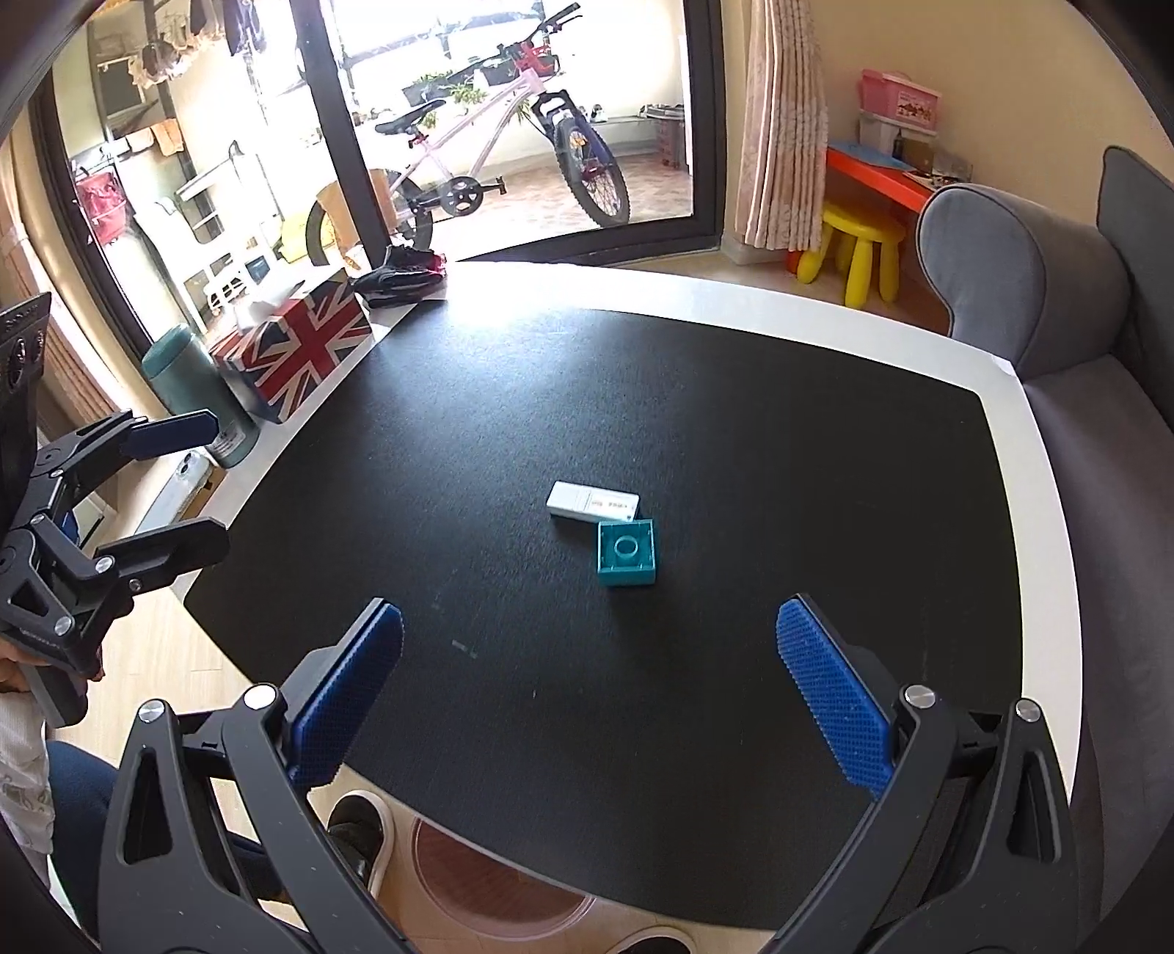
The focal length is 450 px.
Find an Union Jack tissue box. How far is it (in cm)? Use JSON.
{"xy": [301, 344], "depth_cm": 39.4}
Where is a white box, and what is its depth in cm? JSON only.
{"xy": [593, 501], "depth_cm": 28.5}
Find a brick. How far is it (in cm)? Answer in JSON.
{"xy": [626, 553], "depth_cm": 25.1}
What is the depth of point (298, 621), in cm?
26.2
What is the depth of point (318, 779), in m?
0.06
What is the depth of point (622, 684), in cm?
22.2
